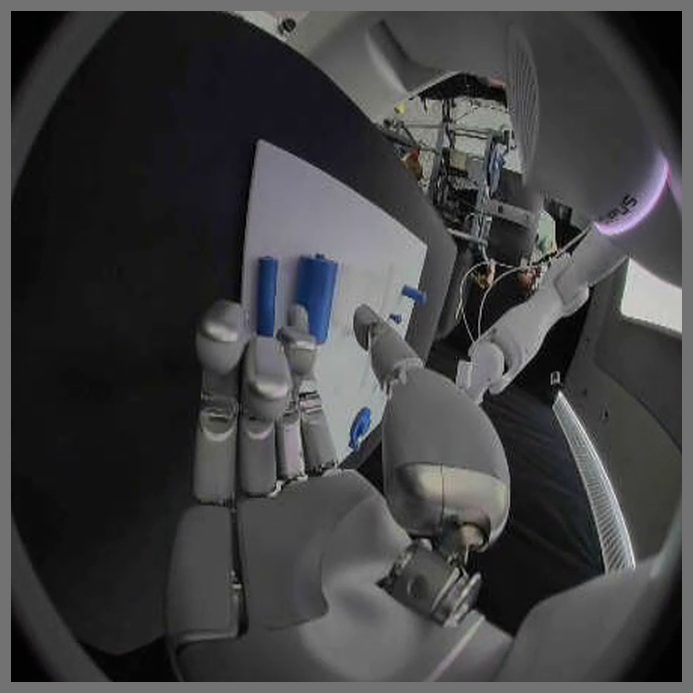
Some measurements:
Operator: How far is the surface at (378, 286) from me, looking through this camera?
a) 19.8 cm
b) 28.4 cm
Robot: b
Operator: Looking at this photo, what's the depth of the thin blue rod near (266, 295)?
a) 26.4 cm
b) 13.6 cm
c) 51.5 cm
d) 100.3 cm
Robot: b
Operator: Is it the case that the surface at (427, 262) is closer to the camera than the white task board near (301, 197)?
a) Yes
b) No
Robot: b
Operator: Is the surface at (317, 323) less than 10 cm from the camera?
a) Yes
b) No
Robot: b
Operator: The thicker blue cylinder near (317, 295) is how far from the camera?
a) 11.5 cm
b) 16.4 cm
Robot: b
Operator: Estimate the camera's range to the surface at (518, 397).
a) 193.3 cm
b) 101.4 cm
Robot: a
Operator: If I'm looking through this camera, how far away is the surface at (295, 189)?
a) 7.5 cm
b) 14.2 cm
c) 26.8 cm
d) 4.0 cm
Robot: b
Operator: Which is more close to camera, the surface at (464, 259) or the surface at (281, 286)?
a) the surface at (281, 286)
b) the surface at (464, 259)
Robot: a
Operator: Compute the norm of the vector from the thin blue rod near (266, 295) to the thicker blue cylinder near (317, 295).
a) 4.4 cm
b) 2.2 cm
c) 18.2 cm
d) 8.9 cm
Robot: a
